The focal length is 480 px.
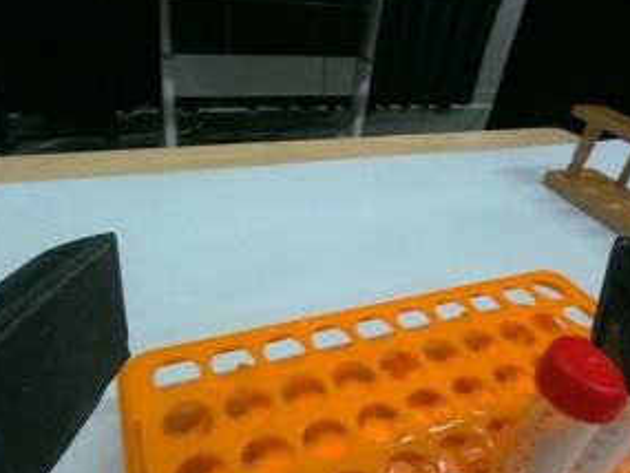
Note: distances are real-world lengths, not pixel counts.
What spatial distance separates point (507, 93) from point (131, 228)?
1.549 meters

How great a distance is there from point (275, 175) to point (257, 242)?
111 millimetres

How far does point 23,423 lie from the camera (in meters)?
0.060

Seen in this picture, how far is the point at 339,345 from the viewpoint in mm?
218

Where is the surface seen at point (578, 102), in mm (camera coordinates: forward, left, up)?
(1343, -739, 376)

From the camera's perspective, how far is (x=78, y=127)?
1.719 meters

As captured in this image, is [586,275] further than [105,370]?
Yes

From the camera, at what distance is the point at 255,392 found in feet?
0.622

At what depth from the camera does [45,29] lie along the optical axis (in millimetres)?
1560

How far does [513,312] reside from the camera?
245 millimetres

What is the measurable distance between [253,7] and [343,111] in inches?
29.80

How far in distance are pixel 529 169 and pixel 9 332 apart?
0.560 metres

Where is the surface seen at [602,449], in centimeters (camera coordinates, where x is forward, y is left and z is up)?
(13.8, -8.3, -6.2)

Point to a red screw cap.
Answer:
[578, 381]

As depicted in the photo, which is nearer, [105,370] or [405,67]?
[105,370]

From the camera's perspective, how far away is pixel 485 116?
279.3 centimetres

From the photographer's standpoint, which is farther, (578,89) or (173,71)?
(173,71)

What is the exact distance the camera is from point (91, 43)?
148.7 cm
